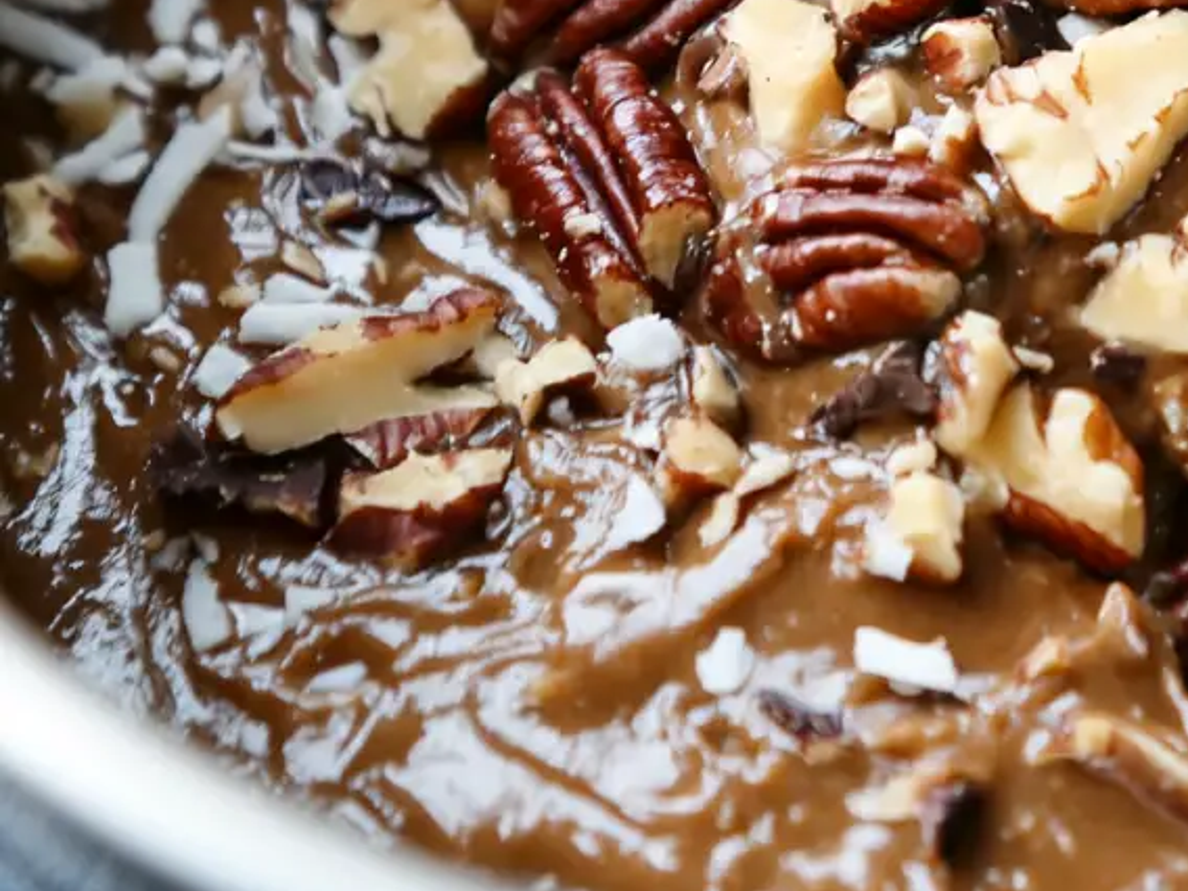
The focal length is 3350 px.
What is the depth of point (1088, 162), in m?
0.244
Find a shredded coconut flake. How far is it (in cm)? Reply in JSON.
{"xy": [176, 174], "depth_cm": 26.9}
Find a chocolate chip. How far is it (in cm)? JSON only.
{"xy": [241, 482], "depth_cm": 25.1}
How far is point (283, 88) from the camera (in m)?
0.277
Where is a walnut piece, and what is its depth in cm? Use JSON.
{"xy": [352, 373], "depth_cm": 25.1}
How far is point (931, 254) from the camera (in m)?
0.244
